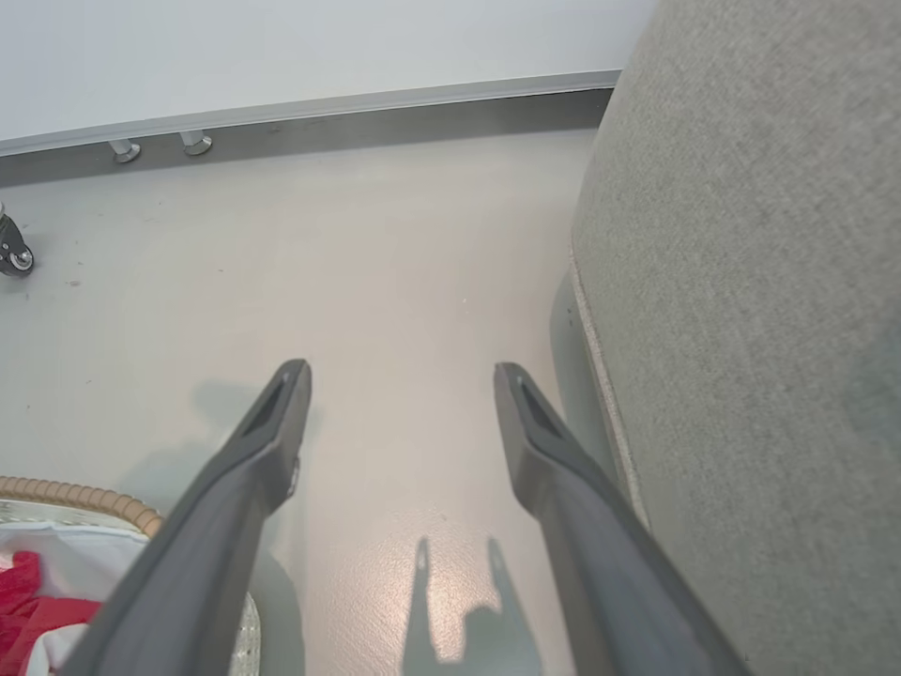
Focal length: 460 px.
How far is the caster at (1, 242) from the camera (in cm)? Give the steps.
Physical size ≈ 6.2 cm
Opposite edges: (1, 272), (2, 216)
Size in pixels = √((2 - 1)² + (272 - 216)²) = 56 px
Depth = focal length · physical size / size in pixels = 460 · 6.2 / 56 = 50.9 cm
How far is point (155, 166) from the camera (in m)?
0.611
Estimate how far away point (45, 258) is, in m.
0.546
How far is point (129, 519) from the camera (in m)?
0.219
